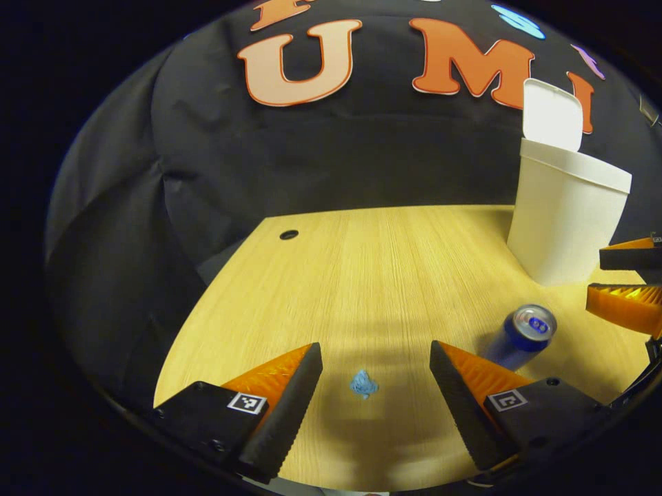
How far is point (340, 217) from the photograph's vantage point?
459 millimetres

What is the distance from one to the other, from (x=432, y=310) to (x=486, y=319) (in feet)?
0.218

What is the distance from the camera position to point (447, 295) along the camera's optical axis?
0.778 ft

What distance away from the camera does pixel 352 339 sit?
0.216 meters

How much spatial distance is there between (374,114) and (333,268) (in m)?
0.307

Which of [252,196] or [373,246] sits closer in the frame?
[373,246]

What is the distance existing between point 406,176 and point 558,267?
326 mm

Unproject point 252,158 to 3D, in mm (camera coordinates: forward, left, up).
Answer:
(399, 169, 205)

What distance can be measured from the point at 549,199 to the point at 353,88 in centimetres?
35.3

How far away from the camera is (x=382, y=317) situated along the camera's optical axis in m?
0.233

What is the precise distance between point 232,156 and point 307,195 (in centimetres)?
19.8

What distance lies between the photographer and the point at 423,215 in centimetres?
41.2

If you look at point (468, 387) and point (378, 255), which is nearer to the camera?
point (468, 387)

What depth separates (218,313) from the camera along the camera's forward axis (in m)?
0.285

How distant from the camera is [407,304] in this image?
0.794 ft

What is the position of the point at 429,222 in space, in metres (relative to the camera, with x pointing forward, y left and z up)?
(0.387, -0.187, 0.058)

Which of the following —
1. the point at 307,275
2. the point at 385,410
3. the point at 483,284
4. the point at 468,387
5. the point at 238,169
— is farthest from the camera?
the point at 238,169

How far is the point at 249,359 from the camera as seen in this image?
213 millimetres

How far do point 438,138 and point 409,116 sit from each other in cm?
7.2

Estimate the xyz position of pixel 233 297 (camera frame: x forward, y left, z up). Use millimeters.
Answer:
(309, 153, -84)

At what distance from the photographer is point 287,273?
33.6cm

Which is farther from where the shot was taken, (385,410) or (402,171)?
(402,171)

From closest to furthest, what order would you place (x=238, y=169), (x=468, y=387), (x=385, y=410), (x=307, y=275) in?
(x=468, y=387)
(x=385, y=410)
(x=307, y=275)
(x=238, y=169)
